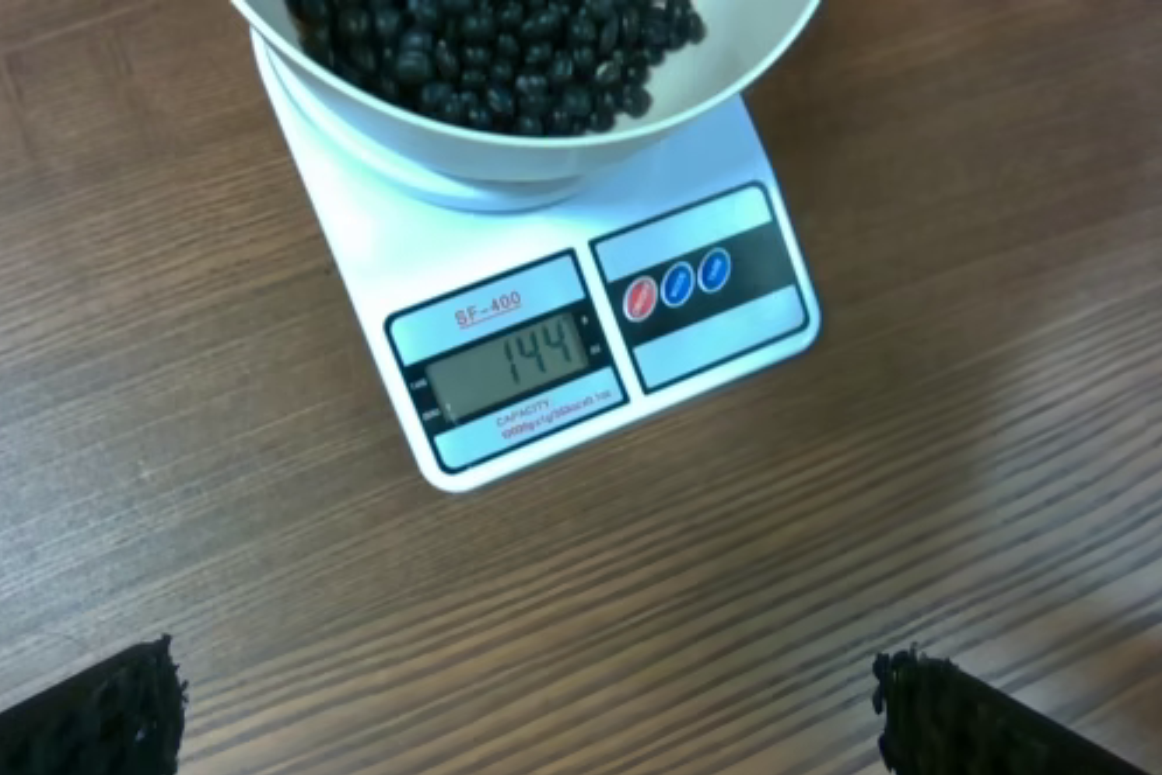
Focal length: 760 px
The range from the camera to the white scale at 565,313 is 253 millimeters.
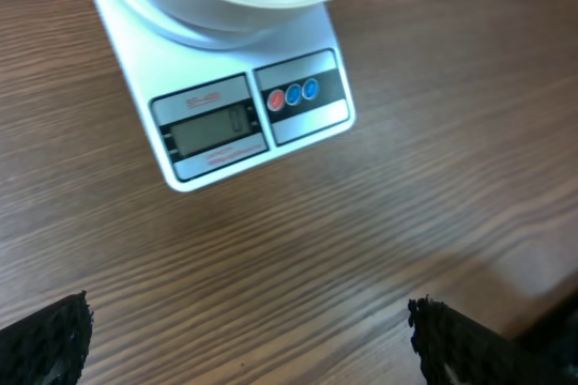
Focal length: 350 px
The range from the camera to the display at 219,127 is 230 millimeters.
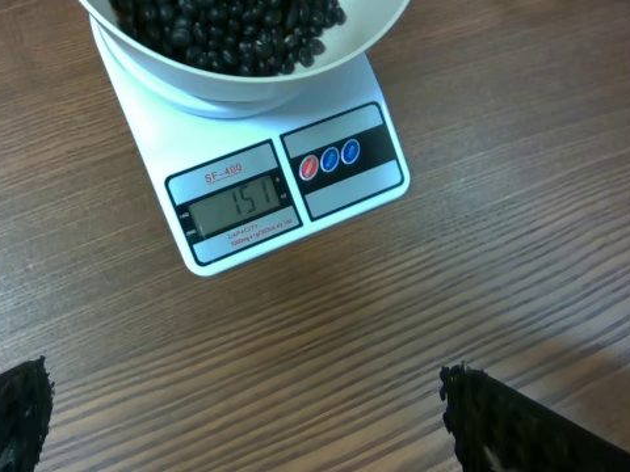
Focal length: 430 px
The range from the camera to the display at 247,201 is 252 millimeters.
